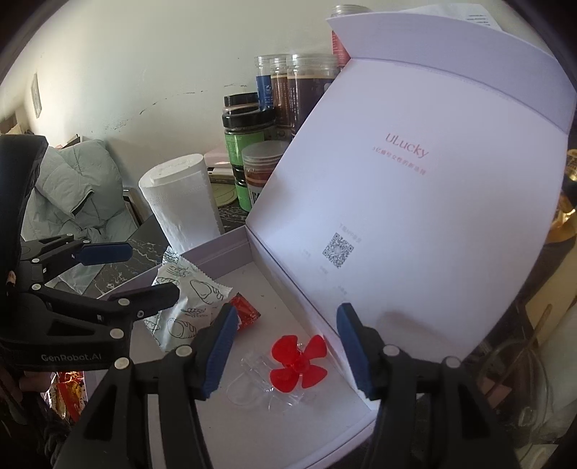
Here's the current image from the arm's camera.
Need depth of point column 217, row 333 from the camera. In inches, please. Around 3.5 in
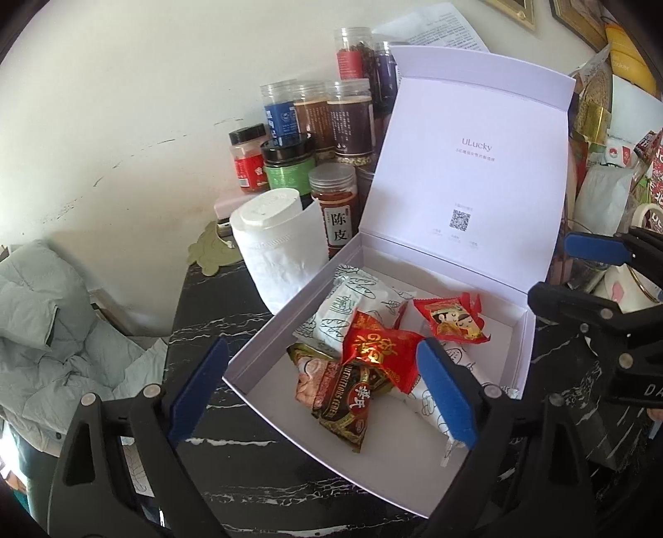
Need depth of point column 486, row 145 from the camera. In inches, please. Around 8.5 in
